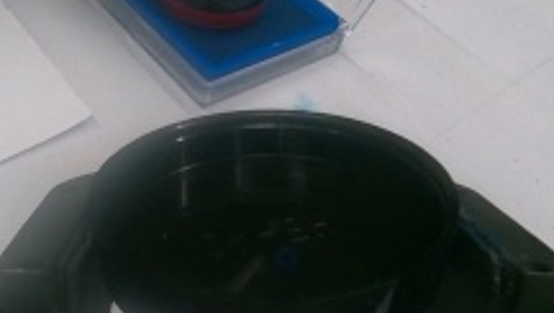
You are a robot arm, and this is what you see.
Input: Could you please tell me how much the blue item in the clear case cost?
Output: Sorry, the photo can't show its price.
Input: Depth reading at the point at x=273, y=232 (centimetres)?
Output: 10.8
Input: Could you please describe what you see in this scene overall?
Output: A round, dark container-like object fills the lower part of the view, with dark parts on either side of it. Behind it, on a pale surface, there is a blue item in a clear plastic case with a round red and black object on top. A white sheet that looks like paper lies at the left.
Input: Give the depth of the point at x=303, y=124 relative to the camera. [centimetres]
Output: 12.2
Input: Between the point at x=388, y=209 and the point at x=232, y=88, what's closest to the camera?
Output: point at x=388, y=209
